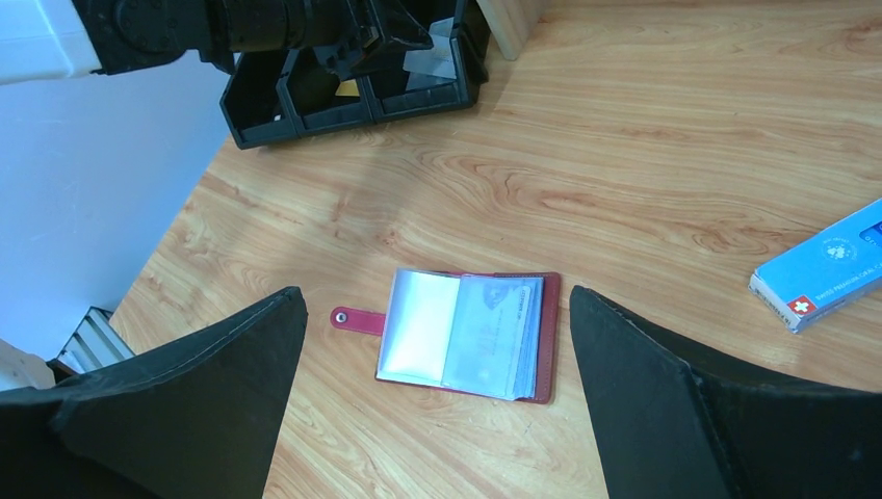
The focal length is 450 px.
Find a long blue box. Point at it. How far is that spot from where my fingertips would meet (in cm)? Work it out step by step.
Where the fingertips would meet: at (418, 301), depth ≈ 14.9 cm
Long blue box: at (822, 272), depth ≈ 25.6 cm
Ahead = object depth - fingertip depth = 25.6 - 14.9 = 10.7 cm
Right of the fingertips ≈ 23.0 cm
Down from the fingertips ≈ -0.3 cm
Distance = sqrt(ahead^2 + right^2 + down^2) = sqrt(10.7^2 + 23.0^2 + (-0.3)^2) = 25.4 cm
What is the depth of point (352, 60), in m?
0.414
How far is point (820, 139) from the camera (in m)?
0.315
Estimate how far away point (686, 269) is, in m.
0.321
